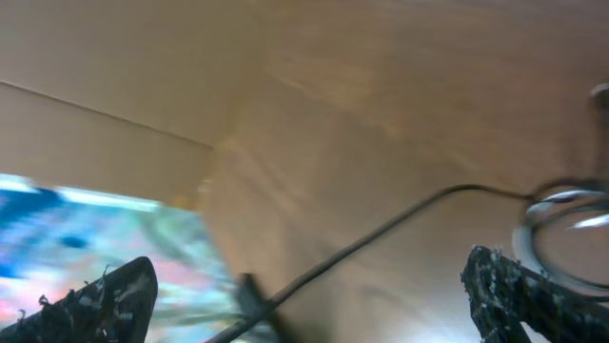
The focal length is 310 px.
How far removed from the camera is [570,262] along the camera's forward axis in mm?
294

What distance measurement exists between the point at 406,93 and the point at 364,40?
0.524 ft

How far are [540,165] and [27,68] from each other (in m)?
0.863

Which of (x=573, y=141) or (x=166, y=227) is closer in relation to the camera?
(x=573, y=141)

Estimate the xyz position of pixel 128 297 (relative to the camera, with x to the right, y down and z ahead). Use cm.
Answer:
(-4.6, 3.4, 8.1)

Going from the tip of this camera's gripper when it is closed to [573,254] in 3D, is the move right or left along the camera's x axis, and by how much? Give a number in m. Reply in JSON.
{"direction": "right", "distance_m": 0.261}

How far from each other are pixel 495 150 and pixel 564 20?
159mm

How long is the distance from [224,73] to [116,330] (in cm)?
78.5

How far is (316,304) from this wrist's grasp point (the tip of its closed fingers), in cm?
45.3

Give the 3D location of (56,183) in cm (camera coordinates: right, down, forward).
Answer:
(-57.5, 3.2, 71.7)

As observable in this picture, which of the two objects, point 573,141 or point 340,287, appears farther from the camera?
point 340,287

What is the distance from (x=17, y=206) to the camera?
69.9 cm

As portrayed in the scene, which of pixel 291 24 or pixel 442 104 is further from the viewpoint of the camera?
pixel 291 24

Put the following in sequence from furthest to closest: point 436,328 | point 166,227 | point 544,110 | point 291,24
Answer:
1. point 166,227
2. point 291,24
3. point 436,328
4. point 544,110

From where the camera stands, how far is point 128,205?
83.1 cm

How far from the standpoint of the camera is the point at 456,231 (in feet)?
1.234

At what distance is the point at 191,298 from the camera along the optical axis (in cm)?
111.0

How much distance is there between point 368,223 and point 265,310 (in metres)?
0.266

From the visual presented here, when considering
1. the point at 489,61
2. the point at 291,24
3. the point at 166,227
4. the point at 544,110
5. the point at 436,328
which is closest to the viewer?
the point at 544,110

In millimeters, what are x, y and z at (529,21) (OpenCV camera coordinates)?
(276, -179, 370)

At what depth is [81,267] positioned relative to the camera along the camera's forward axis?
84.0 cm

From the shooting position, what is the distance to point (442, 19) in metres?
0.458

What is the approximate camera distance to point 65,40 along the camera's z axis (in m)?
0.609

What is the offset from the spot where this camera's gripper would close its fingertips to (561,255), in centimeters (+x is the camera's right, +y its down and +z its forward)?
(25.5, 4.9, 20.4)

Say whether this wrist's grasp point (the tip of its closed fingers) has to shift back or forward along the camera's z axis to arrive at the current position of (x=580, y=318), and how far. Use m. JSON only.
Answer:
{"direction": "back", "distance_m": 0.032}

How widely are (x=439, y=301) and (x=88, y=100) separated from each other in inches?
30.34

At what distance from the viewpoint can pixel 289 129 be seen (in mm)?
671
